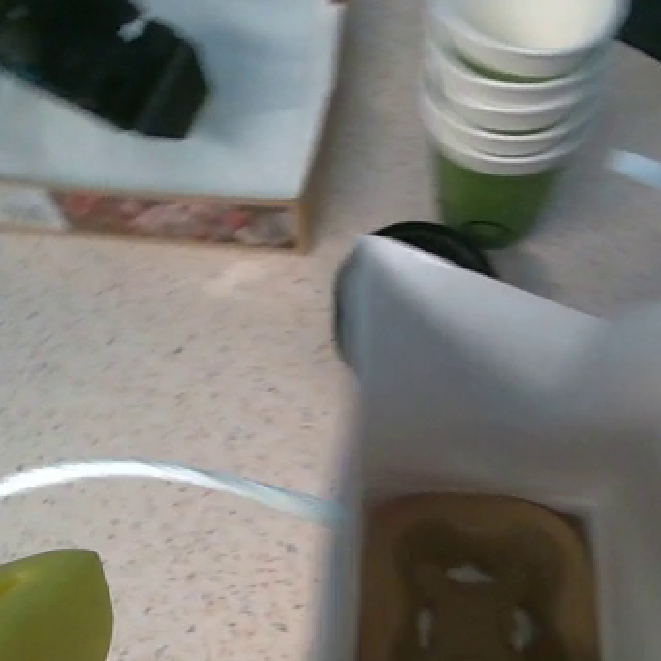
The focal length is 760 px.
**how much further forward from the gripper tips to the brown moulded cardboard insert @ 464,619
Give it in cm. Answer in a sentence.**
Along the tool axis, the brown moulded cardboard insert @ 464,619 sits beyond the tool tip by 20.0 cm.

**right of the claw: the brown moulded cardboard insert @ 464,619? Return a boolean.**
true

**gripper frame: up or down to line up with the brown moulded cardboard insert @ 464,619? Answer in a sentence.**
To aim directly at the brown moulded cardboard insert @ 464,619, the end effector must shift, in its own frame, down.

